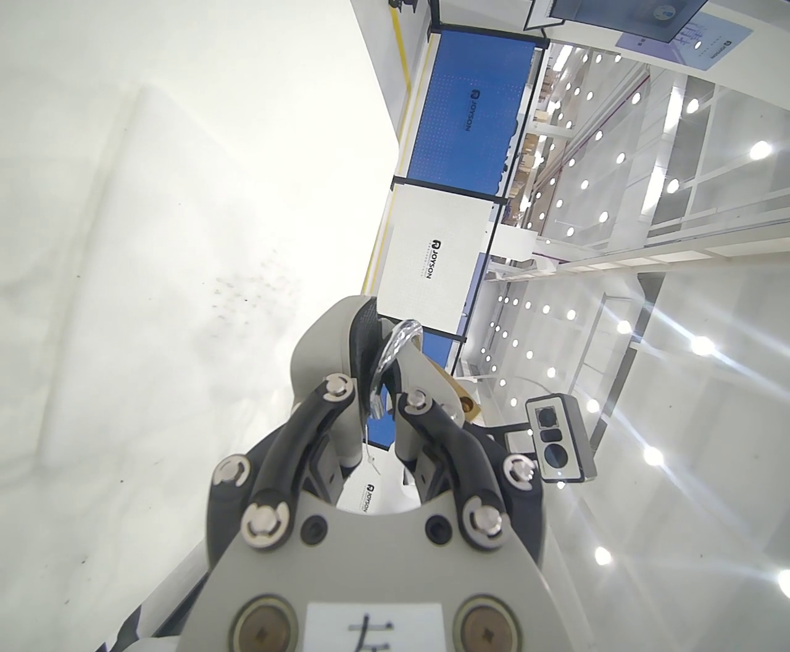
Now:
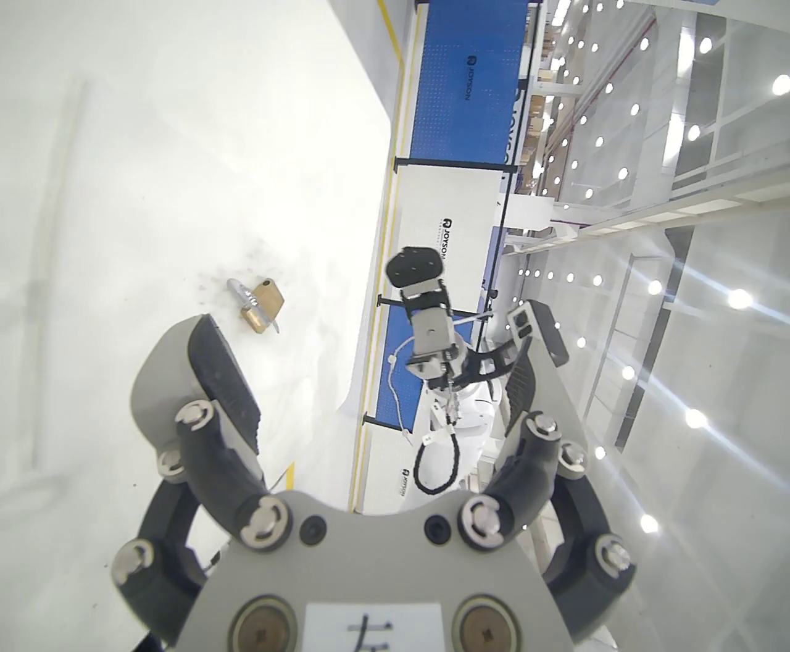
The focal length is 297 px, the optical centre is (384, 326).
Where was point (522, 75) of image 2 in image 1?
[521, 113]
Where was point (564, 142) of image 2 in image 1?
[552, 181]
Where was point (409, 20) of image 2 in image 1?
[421, 47]
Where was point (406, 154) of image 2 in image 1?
[404, 174]
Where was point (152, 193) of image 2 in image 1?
[187, 199]
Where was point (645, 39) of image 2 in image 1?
[638, 94]
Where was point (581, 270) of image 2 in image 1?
[556, 303]
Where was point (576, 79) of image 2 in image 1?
[569, 123]
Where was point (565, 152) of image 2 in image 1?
[552, 190]
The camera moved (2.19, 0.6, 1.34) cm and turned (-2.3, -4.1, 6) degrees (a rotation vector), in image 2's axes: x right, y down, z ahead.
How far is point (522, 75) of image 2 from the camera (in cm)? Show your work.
Match in image 1: (521, 113)
Lens distortion: too large to triangulate
Depth by eye ≈ 237.9 cm
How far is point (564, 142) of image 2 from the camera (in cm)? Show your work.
Match in image 1: (552, 181)
Lens distortion: small
Corrected for the turn = (552, 181) rotated by (2.3, 4.1, -6) degrees = (567, 140)
Parallax in x = 567 - 564 = 3 px, too small to triangulate
Depth by eye ≈ 781.7 cm
